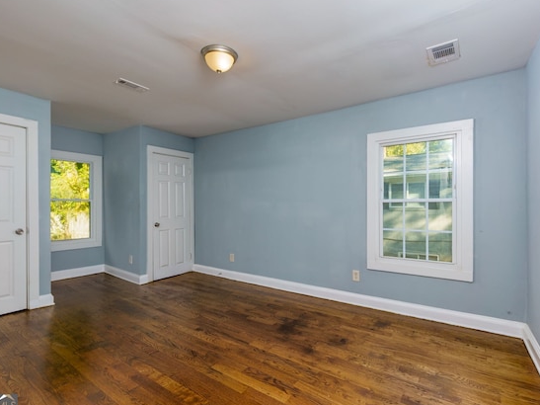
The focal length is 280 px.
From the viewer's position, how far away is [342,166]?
361cm

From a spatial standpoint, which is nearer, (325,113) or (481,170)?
(481,170)

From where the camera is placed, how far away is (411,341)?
2530 millimetres

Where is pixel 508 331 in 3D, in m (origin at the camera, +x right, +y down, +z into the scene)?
(2.21, 1.19, 2.60)

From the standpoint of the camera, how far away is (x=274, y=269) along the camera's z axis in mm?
4209

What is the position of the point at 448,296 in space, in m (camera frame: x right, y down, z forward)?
(1.84, 0.97, 2.90)

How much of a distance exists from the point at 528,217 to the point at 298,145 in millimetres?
2596

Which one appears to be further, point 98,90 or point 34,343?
point 98,90

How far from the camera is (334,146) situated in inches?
145

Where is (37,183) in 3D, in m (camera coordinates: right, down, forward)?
(-2.73, -0.23, 3.32)

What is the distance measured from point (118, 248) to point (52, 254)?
0.93 m

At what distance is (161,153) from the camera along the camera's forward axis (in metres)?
4.71

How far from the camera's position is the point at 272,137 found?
14.1 ft

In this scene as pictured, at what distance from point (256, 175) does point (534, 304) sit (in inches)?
136

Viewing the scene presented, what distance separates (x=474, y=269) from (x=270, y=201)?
8.59 ft

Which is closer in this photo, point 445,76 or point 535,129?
point 535,129

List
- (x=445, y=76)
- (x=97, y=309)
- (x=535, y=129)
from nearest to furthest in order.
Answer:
(x=535, y=129)
(x=445, y=76)
(x=97, y=309)

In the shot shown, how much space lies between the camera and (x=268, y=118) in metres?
4.04

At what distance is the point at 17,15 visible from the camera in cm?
187

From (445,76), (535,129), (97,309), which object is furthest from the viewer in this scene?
(97,309)

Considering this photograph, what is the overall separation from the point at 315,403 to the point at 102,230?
474 cm

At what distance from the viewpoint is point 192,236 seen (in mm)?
5226

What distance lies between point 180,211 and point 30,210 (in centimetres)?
212
